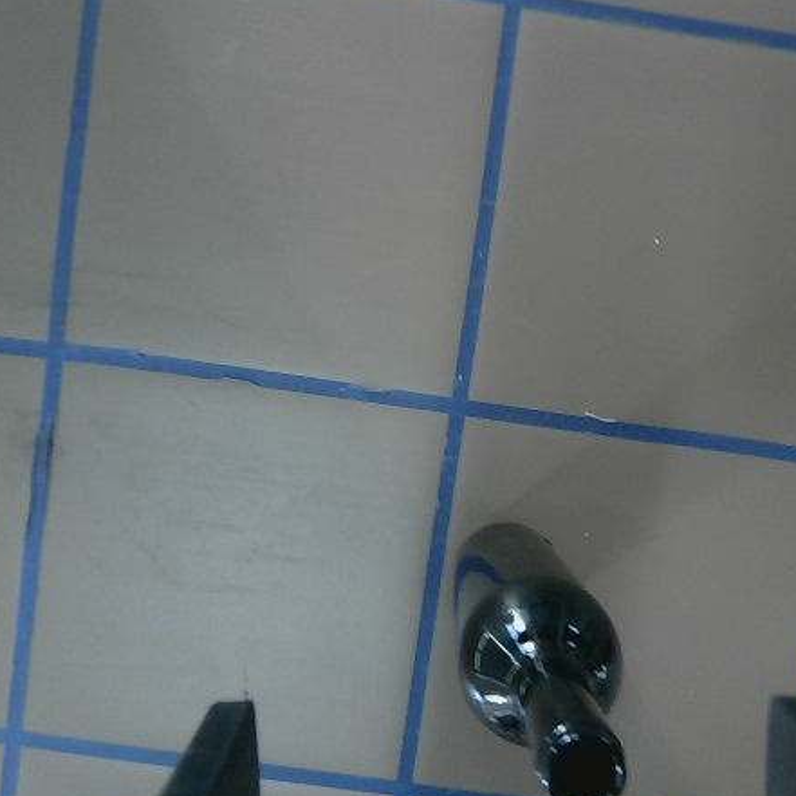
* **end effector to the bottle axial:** 17.6 cm
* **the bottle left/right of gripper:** right
